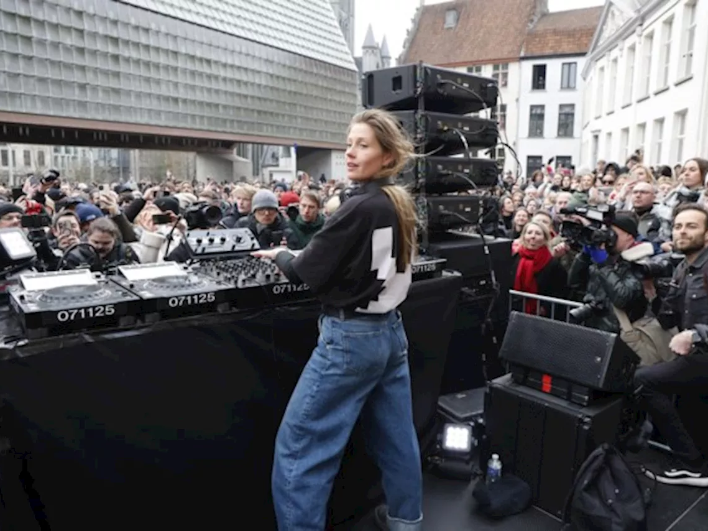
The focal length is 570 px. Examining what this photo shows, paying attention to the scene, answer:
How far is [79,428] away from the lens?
1.90 m

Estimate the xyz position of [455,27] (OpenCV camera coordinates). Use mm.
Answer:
(7645, -17994, 42990)

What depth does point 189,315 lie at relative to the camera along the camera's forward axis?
2.15 metres

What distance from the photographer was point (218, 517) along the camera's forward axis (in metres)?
2.31

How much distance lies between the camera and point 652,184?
19.4 feet

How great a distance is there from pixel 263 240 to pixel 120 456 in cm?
269

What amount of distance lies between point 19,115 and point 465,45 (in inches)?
1181

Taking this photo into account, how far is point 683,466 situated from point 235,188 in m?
4.96

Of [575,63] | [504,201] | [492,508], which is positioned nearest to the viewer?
[492,508]

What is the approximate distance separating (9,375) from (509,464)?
2455 millimetres

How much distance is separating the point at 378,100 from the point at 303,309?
6.55 ft

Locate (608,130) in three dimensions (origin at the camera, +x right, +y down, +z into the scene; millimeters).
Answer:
(9824, -5225, 22028)

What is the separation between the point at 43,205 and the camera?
7114 millimetres

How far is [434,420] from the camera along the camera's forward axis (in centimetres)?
336

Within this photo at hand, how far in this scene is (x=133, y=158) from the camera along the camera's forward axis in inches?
2628

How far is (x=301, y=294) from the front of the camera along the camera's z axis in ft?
8.08

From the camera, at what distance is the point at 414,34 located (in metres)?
45.1

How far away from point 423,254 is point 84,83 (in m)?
28.6

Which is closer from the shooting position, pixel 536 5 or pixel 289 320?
pixel 289 320

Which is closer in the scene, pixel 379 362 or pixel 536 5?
pixel 379 362

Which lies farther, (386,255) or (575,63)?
(575,63)

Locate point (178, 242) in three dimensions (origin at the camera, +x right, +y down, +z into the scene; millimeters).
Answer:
(-1163, -150, 3760)

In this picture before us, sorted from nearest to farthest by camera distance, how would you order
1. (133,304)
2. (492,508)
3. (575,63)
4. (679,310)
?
(133,304), (492,508), (679,310), (575,63)
